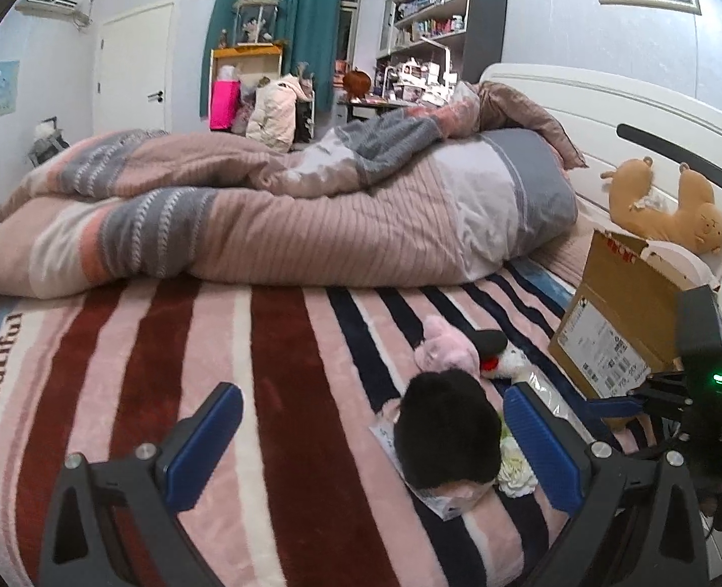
- Depth of pixel 168,333 from the viewer? Reply in plain English.
- Relative to the camera, pixel 168,333 sits at a depth of 32.1 centimetres.
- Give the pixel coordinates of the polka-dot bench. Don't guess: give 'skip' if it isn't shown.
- skip
- How far is pixel 261,82 from where the picture was taken? Reply in plain English.
- The depth of pixel 261,82 is 215.2 centimetres.
- Find the rumpled duvet. Give the pixel, then the depth in cm. Don't guess: give 'skip' if it isn't shown.
- 275,226, 37.9 centimetres
